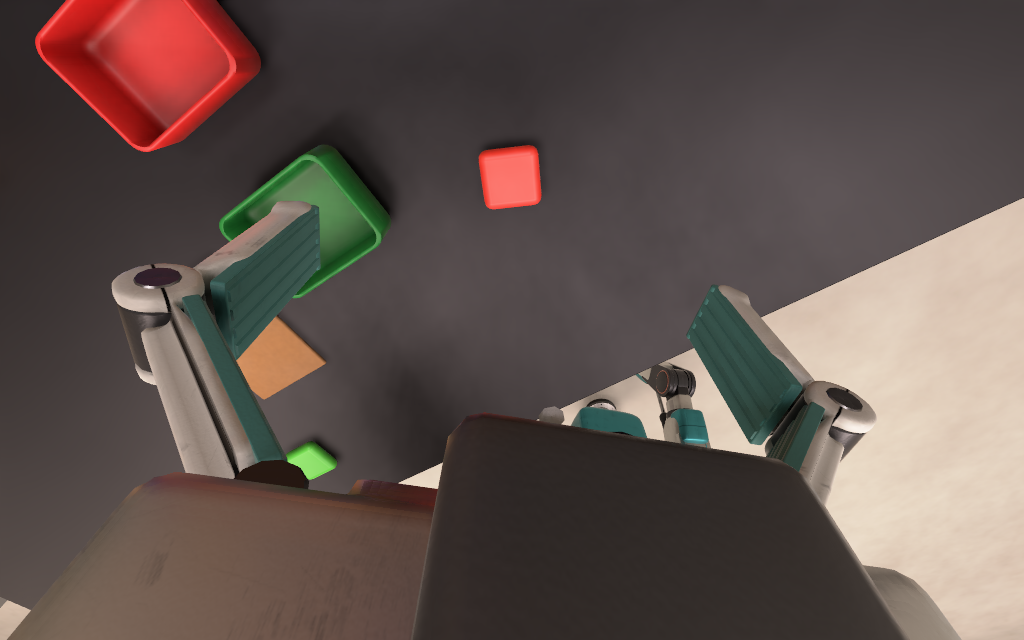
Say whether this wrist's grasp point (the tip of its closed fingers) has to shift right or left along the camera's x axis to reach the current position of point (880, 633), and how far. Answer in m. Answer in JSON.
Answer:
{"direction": "right", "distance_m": 0.021}

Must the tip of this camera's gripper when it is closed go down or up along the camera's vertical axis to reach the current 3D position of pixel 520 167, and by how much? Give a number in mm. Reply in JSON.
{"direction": "up", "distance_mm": 84}

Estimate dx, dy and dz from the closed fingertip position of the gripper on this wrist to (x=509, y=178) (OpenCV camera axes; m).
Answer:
(-0.004, -0.077, 0.134)

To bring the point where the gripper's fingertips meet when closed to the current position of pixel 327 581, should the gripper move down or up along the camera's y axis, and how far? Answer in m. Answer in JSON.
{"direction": "down", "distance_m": 0.042}

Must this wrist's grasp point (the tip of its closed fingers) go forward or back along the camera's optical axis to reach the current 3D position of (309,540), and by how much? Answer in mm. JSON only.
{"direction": "back", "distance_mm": 126}

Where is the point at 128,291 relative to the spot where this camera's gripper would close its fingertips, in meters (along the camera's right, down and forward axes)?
(-0.085, 0.011, -0.073)

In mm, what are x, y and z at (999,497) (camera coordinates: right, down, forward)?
(1759, 641, 1650)

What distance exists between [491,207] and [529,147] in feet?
0.15

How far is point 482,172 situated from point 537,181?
0.04m

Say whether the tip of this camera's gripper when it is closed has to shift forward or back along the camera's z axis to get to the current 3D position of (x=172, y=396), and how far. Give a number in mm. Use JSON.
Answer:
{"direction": "back", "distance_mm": 85}

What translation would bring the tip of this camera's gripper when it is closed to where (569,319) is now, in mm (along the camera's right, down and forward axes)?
(46, 17, 207)

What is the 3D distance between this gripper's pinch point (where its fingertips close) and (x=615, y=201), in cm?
18.3

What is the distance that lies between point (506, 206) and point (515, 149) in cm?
3.8

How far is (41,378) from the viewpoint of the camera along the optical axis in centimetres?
41.4

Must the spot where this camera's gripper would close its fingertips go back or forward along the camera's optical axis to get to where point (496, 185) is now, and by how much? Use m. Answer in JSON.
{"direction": "forward", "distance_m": 0.136}

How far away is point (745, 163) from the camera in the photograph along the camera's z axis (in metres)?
0.31

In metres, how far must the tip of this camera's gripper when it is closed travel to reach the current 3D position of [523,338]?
0.22

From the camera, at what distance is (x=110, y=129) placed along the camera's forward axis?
0.988ft

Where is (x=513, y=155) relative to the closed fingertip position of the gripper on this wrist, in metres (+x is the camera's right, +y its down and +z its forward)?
(-0.001, -0.090, 0.126)

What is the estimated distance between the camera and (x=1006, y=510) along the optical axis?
5.544 ft
